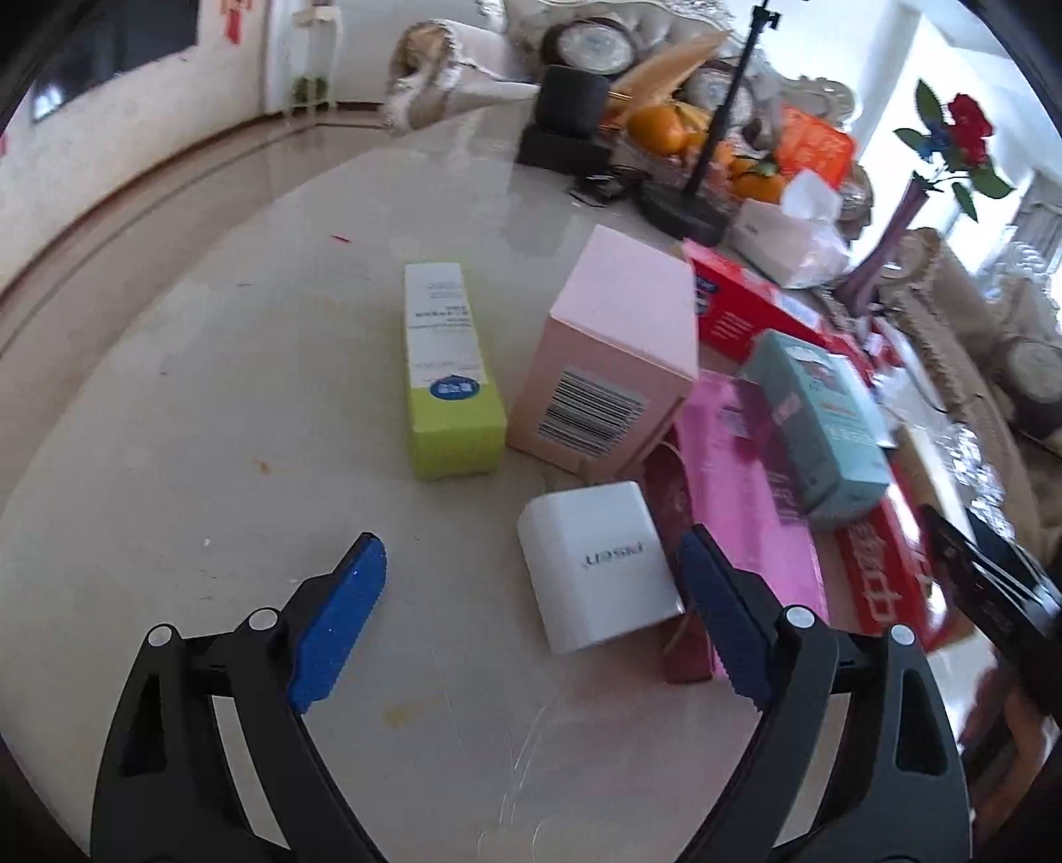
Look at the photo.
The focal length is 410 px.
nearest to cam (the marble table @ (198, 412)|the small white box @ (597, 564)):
small white box
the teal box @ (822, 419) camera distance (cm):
13.3
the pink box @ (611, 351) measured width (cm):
4.4
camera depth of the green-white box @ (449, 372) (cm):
12.8
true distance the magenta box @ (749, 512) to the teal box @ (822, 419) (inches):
2.1
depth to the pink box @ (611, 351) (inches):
4.1
